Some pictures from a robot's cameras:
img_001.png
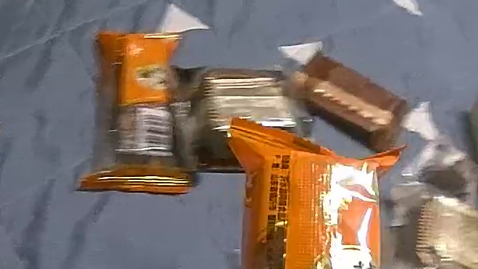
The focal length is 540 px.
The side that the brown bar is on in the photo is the right.
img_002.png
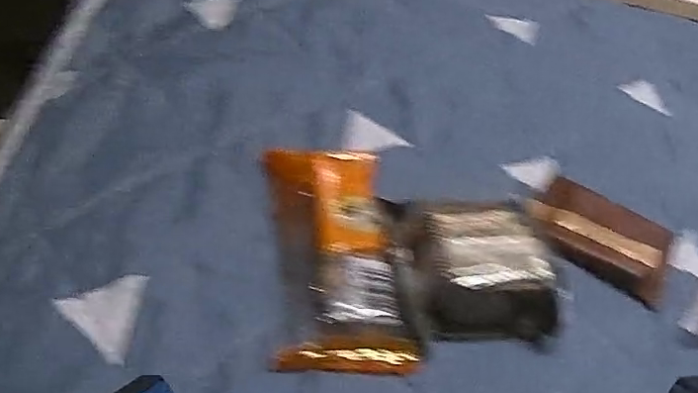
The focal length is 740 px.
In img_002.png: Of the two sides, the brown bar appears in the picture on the right.
